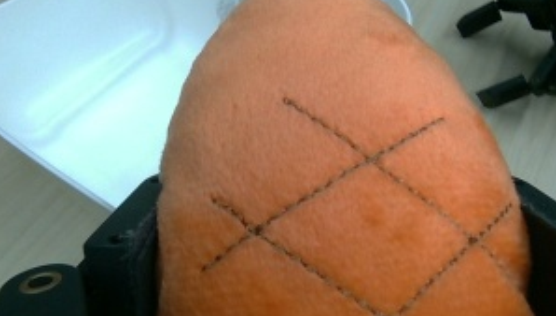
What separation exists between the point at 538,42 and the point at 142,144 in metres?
0.408

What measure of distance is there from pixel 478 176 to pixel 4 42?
0.339 metres

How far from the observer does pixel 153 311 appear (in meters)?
0.072

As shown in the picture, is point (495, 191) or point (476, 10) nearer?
point (495, 191)

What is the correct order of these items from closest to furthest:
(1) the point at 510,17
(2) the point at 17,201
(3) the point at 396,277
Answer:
(3) the point at 396,277, (2) the point at 17,201, (1) the point at 510,17

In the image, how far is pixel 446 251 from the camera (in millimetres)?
60

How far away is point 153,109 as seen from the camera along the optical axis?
1.152ft

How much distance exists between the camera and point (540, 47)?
1.351ft

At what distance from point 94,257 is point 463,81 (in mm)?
393

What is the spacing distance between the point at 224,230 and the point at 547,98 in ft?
1.367

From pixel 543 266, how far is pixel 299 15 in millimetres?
63

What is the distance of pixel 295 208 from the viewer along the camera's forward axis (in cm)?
6.2

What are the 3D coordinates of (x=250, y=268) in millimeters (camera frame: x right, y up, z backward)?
(-4, -16, -60)

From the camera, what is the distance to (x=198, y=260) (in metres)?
0.063

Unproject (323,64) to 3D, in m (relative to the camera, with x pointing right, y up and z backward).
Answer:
(0.008, 0.016, -0.070)

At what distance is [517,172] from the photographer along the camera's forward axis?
13.09 inches

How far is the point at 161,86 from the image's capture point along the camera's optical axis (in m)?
0.364

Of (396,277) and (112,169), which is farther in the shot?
(112,169)

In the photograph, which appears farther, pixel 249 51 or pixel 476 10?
pixel 476 10

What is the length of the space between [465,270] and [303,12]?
0.055m

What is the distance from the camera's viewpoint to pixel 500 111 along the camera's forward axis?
366mm

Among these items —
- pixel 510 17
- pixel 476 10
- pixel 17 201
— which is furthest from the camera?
pixel 510 17

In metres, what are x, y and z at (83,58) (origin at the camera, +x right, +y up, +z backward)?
(-0.166, 0.084, -0.353)
